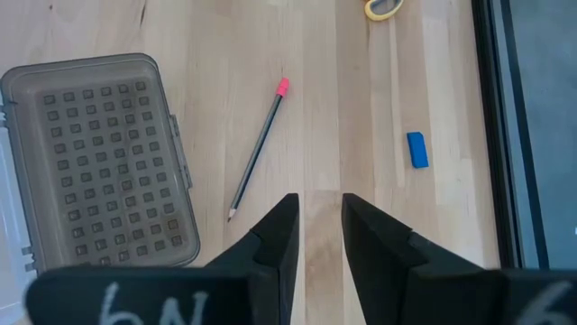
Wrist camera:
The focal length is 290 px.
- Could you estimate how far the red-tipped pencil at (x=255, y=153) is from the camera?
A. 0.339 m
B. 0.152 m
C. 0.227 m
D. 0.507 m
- A
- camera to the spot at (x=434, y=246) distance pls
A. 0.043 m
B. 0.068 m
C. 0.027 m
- B
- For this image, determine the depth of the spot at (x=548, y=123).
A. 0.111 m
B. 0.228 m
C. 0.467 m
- C
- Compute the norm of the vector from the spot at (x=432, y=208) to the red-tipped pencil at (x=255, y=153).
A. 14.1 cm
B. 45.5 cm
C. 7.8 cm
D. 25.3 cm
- D
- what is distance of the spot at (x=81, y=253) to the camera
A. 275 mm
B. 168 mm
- A
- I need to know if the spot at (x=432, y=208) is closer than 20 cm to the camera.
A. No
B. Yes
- A
